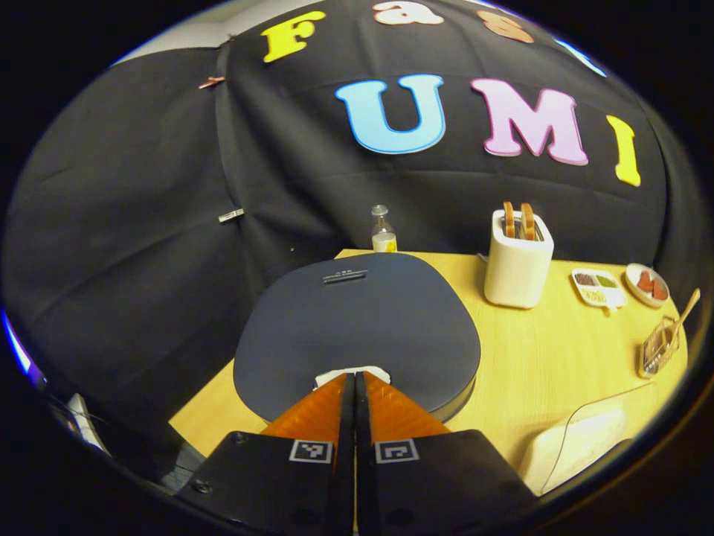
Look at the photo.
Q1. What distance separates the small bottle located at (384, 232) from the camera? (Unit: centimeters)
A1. The depth is 58.7 cm.

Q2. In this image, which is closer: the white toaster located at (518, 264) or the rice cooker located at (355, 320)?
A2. The rice cooker is the nearer one.

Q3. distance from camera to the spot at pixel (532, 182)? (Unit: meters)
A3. Its depth is about 0.515 m.

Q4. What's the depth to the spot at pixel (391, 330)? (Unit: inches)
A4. Close to 7.9 in.

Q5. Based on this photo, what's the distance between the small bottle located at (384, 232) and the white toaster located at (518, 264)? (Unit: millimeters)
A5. I'd say 328 mm.

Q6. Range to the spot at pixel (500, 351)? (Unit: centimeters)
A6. That's 33.1 cm.

